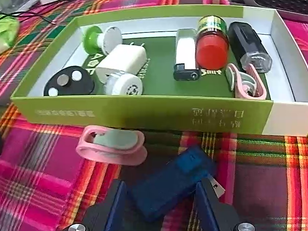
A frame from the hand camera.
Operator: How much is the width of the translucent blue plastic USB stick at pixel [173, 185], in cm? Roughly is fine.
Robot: 2cm
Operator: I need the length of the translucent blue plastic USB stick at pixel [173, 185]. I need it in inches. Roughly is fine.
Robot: 2in
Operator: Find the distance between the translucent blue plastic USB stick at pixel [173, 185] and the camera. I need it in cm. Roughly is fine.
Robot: 12cm
